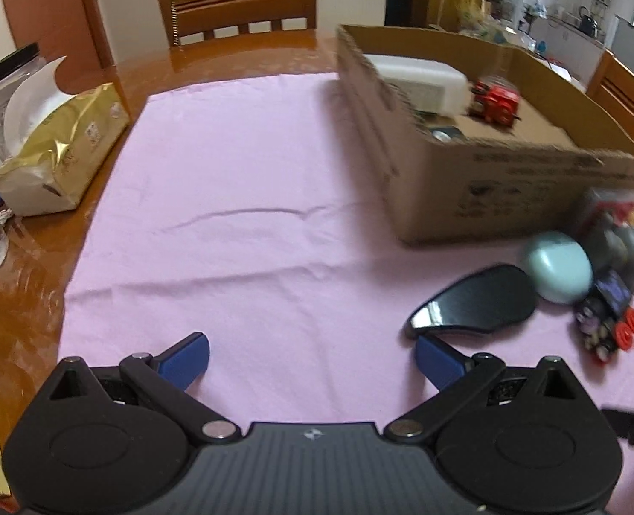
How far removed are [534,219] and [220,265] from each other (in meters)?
0.20

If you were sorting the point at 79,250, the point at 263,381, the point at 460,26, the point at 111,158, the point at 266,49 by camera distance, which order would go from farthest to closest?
the point at 460,26 → the point at 266,49 → the point at 111,158 → the point at 79,250 → the point at 263,381

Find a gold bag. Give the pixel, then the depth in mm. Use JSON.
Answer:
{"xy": [60, 153], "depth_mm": 179}

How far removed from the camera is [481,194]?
0.15 meters

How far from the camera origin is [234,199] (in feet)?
0.67

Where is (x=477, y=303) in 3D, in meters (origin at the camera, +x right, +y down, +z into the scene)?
(0.084, 0.024, 0.149)

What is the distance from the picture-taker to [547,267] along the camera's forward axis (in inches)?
6.02

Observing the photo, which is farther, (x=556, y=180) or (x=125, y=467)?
(x=556, y=180)

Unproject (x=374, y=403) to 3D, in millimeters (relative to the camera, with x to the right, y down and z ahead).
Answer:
(26, 66, 132)

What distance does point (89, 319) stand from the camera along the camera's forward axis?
0.15 metres

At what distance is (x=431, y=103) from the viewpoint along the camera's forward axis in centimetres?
22.4

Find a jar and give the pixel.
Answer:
(5, 88)

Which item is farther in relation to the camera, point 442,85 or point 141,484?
point 442,85

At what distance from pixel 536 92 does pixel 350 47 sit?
0.25 metres

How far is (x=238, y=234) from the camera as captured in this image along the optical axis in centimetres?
18.7

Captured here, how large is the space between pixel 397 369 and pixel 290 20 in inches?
35.44

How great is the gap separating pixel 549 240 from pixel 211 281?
208 mm

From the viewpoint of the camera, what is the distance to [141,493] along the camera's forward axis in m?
0.04

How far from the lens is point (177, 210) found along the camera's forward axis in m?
0.20
